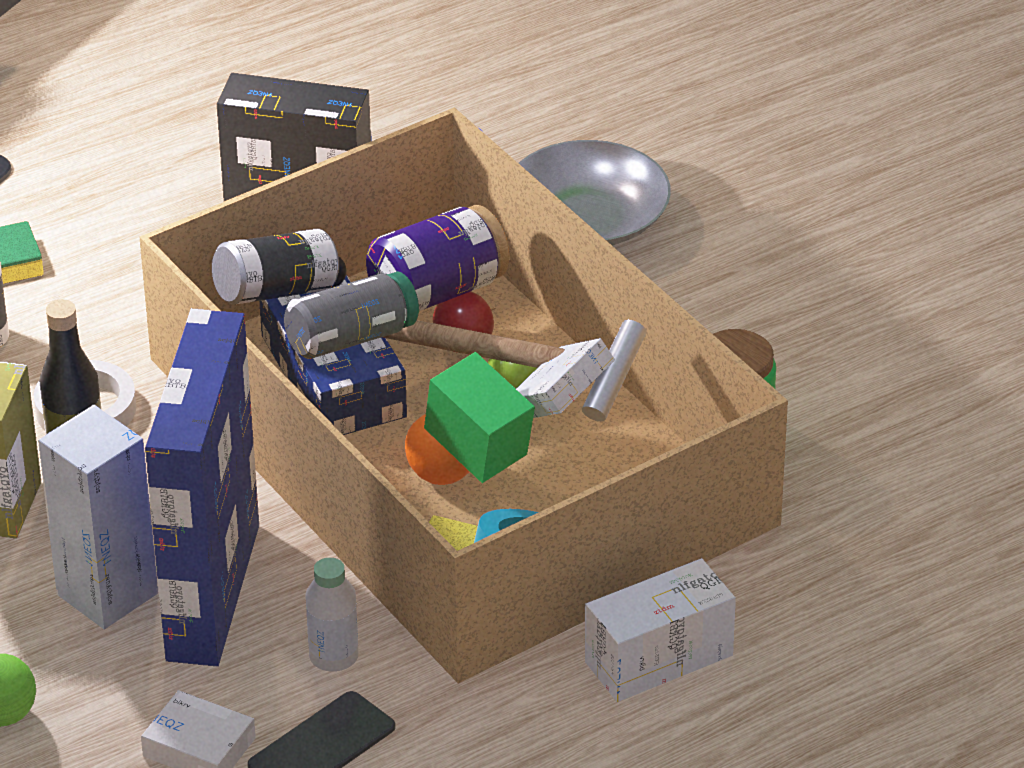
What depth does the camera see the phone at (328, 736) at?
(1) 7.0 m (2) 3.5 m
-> (2) 3.5 m
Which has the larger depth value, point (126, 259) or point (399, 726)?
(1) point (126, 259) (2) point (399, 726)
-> (1) point (126, 259)
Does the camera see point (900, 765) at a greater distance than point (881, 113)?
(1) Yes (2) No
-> (2) No
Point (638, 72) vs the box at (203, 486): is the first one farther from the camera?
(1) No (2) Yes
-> (2) Yes
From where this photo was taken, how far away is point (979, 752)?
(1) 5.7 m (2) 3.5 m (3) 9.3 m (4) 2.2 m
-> (2) 3.5 m
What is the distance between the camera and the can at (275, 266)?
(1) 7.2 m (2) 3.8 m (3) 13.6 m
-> (2) 3.8 m
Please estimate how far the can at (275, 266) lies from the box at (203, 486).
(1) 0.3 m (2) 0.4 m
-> (2) 0.4 m
